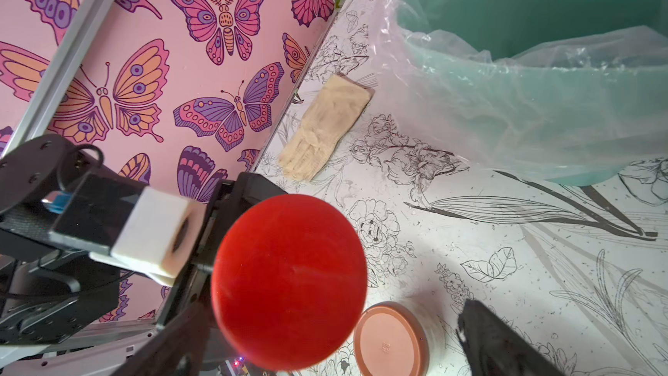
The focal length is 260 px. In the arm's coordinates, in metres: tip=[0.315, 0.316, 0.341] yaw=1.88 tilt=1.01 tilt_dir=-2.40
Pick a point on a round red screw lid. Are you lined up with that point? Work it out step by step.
Round red screw lid: pixel (290, 284)
Spot straight below the gripper: (345, 317)
Offset right in the image ≈ -0.013 m
Offset up in the image ≈ 0.011 m
Image right, in the arm's axes = (cos(yaw), sin(yaw)) = (cos(1.88), sin(1.88)) = (-0.304, 0.953)
Image up, in the arm's axes = (-sin(yaw), cos(yaw)) = (-0.953, -0.304)
Move = offset right · image right + offset up · image up = -0.013 · (-0.304, 0.953) + 0.011 · (-0.953, -0.304) = (-0.007, -0.016) m
New position = tip + move = (0.315, 0.316) + (-0.007, -0.016) = (0.308, 0.300) m
Length of the move = √((-0.007)² + (-0.016)²) = 0.017 m
Lined up (within 0.02 m)? 0.017 < 0.02, so yes
